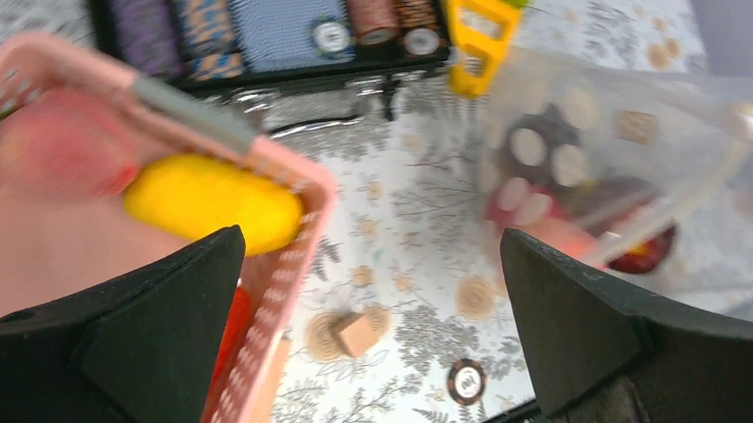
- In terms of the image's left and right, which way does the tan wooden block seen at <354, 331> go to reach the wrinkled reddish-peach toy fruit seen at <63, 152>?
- Left.
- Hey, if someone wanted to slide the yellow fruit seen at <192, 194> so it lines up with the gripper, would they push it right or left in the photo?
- Right.
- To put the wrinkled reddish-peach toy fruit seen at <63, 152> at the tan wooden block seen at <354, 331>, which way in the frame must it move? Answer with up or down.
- Down.
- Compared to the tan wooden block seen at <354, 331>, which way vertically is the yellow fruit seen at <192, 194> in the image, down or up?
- Up.
